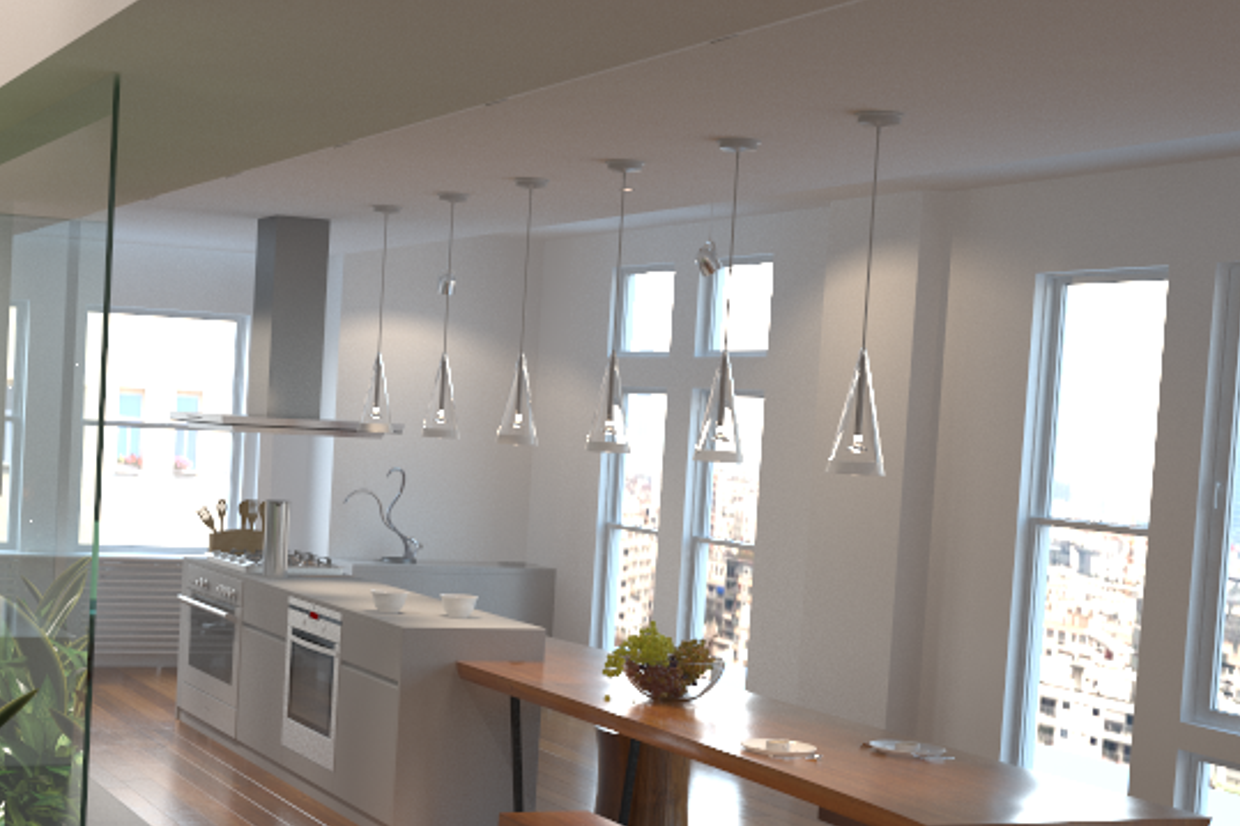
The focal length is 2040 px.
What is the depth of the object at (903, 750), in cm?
610.9
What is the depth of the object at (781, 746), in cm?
600.3
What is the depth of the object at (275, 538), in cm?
948.0
